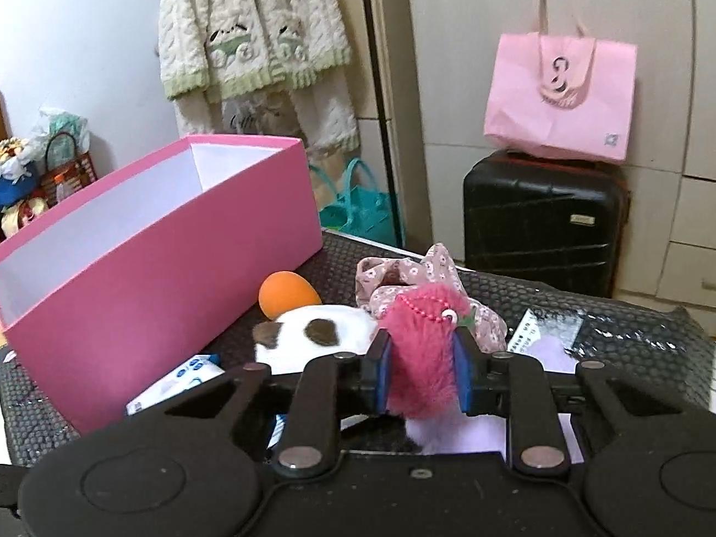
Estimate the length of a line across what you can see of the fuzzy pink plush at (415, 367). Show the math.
True size ≈ 5.2 cm
Edge pixels: (407, 418), (430, 283)
Size in pixels = √((430 - 407)² + (418 - 283)²) = 137 px
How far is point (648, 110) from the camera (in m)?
0.80
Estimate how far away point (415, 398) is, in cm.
13.6
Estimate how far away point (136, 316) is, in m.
0.22
